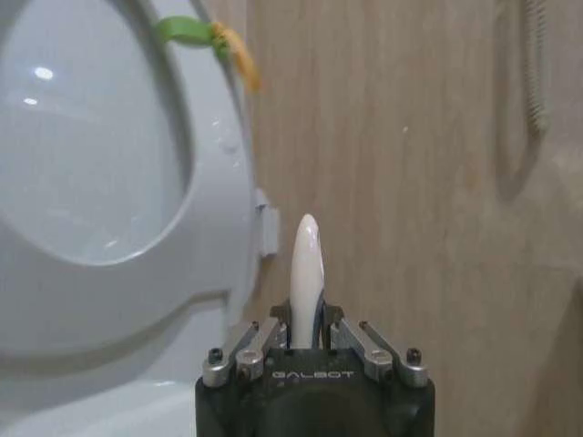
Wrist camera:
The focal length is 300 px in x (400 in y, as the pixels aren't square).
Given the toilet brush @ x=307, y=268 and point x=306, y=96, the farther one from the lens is point x=306, y=96.
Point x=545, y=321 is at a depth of 41.7 cm.
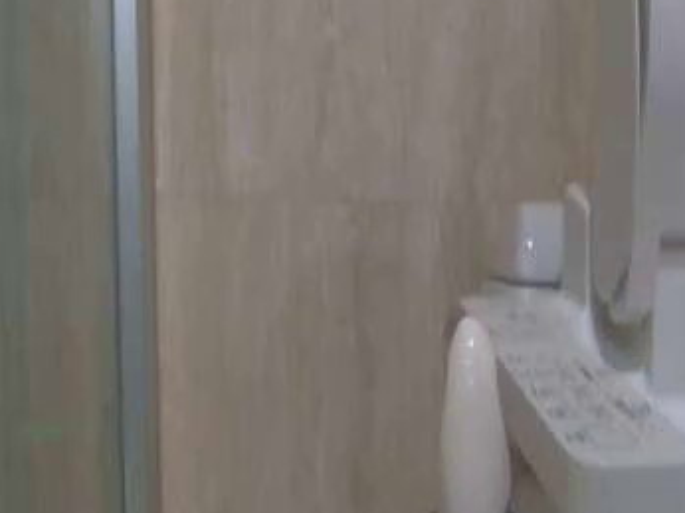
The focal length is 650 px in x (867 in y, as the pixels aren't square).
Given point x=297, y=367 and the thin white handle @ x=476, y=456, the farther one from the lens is point x=297, y=367.
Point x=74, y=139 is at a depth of 64.1 cm.
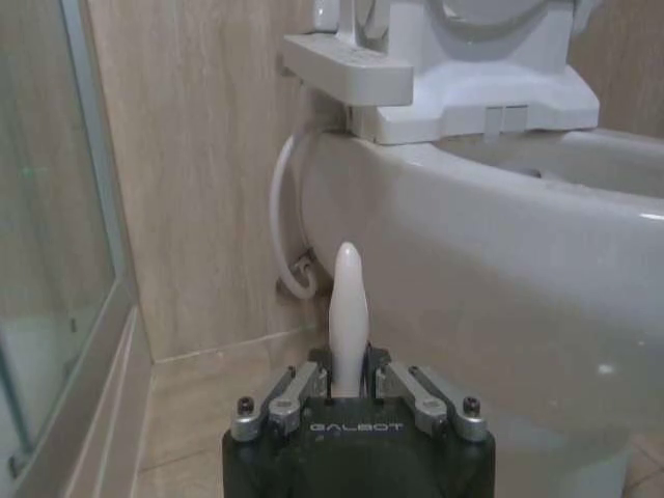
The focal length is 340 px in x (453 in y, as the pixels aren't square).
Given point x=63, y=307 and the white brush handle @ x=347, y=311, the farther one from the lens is point x=63, y=307.
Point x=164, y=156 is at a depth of 60.0 cm.
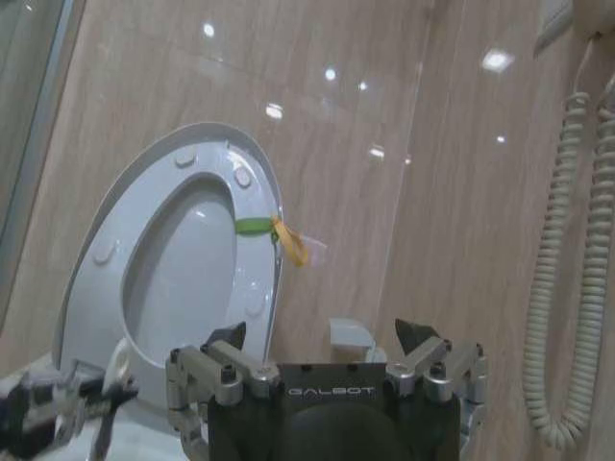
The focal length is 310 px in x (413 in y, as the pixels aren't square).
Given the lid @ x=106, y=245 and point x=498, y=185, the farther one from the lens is the lid @ x=106, y=245.
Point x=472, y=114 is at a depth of 58.8 cm.
